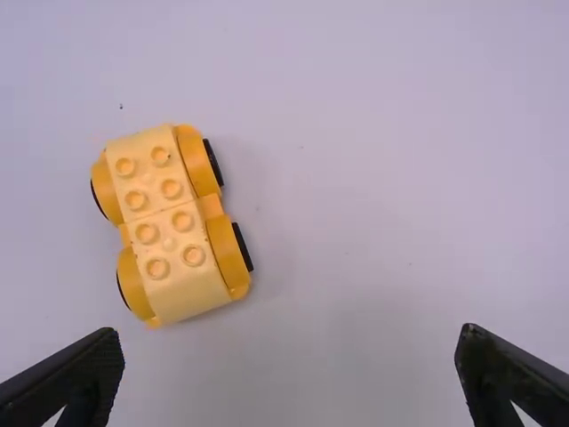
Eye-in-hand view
As far as I can tell, the point at (101,125) is 20.0 centimeters from the camera.
As far as I can tell, the point at (413,120) is 21.2 centimeters from the camera.
The point at (406,264) is at a depth of 19.4 centimeters.
In camera coordinates, the point at (428,260) has a depth of 19.5 centimeters.
As for the point at (233,62) and the point at (445,363), the farther away is the point at (233,62).
Looking through the camera, the point at (40,67) is about 20.6 centimeters away.
The estimated distance from the point at (413,120) to the point at (233,62) is 11.6 centimeters.
